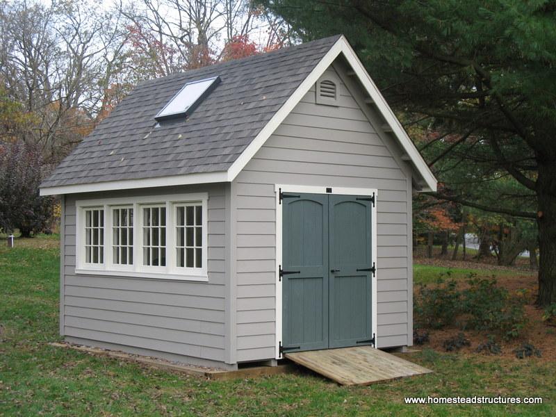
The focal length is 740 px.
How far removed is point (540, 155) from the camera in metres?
12.7

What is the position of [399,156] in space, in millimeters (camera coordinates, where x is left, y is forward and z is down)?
(-1805, 10930, -766)

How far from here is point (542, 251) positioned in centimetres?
1285

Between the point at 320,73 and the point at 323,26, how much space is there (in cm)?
226

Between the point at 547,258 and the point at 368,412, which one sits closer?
the point at 368,412

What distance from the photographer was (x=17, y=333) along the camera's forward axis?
41.2ft

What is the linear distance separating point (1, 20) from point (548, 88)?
80.1ft

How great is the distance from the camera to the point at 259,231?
30.9ft

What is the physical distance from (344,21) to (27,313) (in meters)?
8.40

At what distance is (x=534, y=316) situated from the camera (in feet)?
40.9

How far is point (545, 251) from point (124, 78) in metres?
20.9

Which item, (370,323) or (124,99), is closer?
(370,323)

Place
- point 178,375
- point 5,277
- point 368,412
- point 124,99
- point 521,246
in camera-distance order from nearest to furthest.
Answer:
point 368,412, point 178,375, point 124,99, point 5,277, point 521,246

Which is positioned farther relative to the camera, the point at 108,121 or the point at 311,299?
the point at 108,121

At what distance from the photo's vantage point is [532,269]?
2575 centimetres

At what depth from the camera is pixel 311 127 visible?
9.97 metres

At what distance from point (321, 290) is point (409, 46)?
12.8 ft

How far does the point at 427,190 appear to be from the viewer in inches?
450

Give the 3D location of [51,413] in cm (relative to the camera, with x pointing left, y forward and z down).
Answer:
(224, 730, 203)

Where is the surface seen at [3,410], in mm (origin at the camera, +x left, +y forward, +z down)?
(2756, 7406, 2024)

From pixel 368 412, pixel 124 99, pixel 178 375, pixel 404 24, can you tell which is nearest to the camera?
pixel 368 412

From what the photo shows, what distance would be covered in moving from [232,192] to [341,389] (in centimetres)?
271

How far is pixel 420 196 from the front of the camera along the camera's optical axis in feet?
52.5
